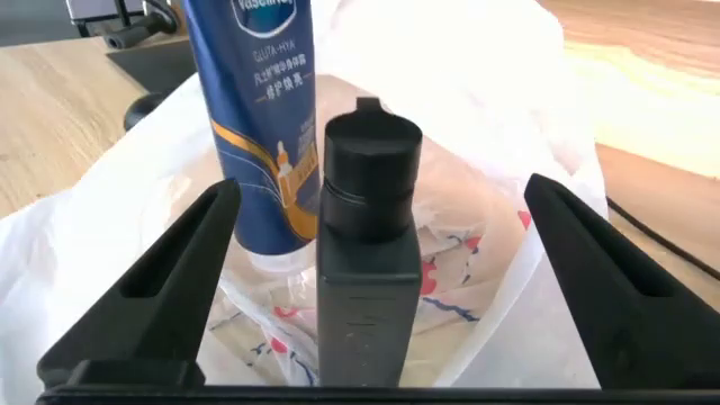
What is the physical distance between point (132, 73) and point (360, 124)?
55.7 centimetres

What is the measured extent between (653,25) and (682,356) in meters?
0.41

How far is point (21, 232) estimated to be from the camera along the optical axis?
0.16 m

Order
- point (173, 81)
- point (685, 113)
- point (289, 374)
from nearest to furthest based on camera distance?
point (289, 374) → point (685, 113) → point (173, 81)

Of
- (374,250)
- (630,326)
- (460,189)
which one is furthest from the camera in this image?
(460,189)

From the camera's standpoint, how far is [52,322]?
0.492 ft

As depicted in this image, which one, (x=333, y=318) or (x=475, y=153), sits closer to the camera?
(x=333, y=318)

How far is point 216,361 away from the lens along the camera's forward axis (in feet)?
0.61

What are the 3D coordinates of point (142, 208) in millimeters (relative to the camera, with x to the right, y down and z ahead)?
(-121, 2, 209)

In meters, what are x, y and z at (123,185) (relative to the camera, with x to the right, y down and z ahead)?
(-0.125, -0.010, 0.197)

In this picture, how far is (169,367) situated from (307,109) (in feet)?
0.52

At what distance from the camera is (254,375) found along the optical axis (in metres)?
0.19

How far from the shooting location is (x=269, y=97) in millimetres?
172

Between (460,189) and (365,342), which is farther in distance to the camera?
(460,189)

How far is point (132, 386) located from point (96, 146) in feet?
1.34

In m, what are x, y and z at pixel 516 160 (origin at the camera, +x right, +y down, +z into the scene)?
(0.085, -0.024, 0.197)

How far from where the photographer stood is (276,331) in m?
0.20

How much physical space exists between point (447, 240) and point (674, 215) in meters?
0.21

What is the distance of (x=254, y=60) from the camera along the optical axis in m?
0.16

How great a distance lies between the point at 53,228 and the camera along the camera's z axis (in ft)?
0.55

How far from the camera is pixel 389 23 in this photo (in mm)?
215

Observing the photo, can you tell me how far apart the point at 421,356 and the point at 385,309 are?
0.10 meters

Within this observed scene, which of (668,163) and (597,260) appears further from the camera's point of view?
(668,163)
